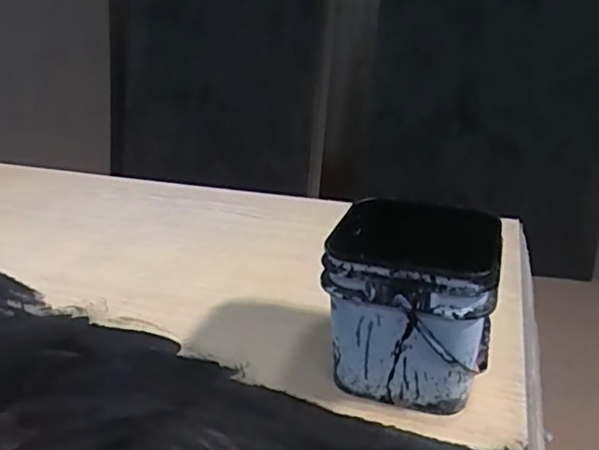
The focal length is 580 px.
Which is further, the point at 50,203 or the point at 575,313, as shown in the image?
the point at 575,313

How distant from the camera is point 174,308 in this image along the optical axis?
943mm

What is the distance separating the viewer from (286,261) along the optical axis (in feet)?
3.469

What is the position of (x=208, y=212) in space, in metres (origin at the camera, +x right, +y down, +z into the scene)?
(-0.203, -0.027, 1.285)

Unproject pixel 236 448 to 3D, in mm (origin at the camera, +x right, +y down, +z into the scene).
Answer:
(-72, 257, 661)

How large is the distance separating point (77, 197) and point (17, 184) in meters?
0.206

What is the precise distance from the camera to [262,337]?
851mm

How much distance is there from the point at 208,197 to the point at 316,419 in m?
0.755

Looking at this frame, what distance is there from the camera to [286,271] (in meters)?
1.024

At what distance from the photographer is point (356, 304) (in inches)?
26.73

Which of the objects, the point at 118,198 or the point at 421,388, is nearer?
the point at 421,388

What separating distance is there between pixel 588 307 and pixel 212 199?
1951mm

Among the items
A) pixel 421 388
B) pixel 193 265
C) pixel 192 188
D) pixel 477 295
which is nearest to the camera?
pixel 477 295

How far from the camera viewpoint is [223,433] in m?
0.682

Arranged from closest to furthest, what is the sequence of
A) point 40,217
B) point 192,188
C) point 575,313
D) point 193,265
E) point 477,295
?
point 477,295, point 193,265, point 40,217, point 192,188, point 575,313

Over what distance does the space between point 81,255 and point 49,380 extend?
1.214 feet

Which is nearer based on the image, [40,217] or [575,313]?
[40,217]

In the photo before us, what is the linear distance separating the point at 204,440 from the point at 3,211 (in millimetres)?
868

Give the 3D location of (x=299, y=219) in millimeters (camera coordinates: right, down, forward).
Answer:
(0, -12, 1240)

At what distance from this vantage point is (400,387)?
71.3 cm

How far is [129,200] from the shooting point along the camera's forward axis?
1358 mm

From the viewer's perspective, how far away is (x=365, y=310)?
0.679 meters

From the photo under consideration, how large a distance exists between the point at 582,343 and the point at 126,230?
1.866 meters
